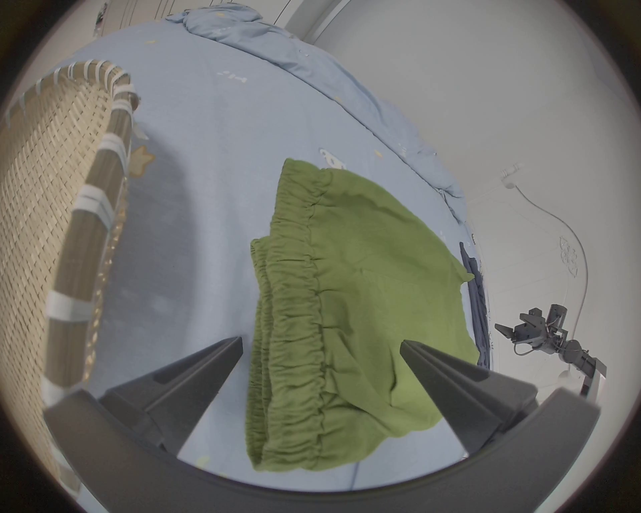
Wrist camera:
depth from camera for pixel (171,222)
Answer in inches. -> 3.7 in
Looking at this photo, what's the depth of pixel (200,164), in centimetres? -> 11.7 cm
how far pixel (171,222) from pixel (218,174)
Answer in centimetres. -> 5.8 cm
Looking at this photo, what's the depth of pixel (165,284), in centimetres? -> 8.2 cm
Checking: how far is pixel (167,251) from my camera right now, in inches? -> 3.5 in
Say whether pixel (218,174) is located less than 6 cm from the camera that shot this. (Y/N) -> N
